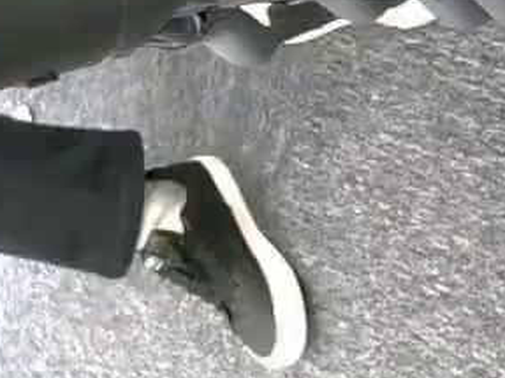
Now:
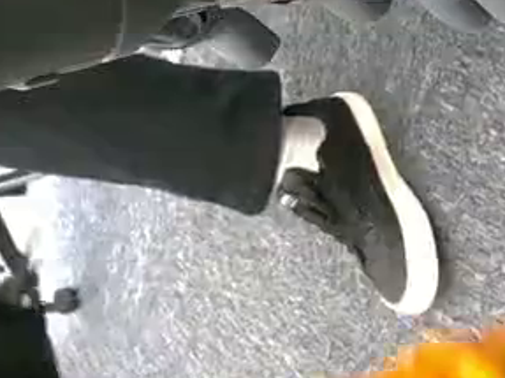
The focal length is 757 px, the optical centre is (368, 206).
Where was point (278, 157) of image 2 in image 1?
[141, 220]
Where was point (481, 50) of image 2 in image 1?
[329, 110]
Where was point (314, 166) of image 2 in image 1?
[177, 227]
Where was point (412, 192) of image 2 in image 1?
[275, 248]
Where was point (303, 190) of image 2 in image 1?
[168, 251]
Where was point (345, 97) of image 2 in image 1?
[203, 160]
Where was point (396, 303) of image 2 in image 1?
[267, 357]
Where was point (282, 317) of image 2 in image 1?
out of view
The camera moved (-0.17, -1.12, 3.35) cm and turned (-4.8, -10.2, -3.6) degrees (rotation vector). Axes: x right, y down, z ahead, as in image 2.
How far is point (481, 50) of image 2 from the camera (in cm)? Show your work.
Same point in image 1: (329, 110)
Lens distortion: small
Without the rotation = (329, 110) rotated by (4.8, 10.2, 3.6) degrees = (473, 46)
Disparity in x = 473 − 481 = -8 px, too small to triangulate
Depth by eye ≈ 74.1 cm
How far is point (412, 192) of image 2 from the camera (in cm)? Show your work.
Same point in image 1: (275, 248)
Lens distortion: small
Without the rotation = (275, 248) rotated by (4.8, 10.2, 3.6) degrees = (410, 183)
Disparity in y = 183 − 192 = -9 px, too small to triangulate
Depth by eye ≈ 83.1 cm
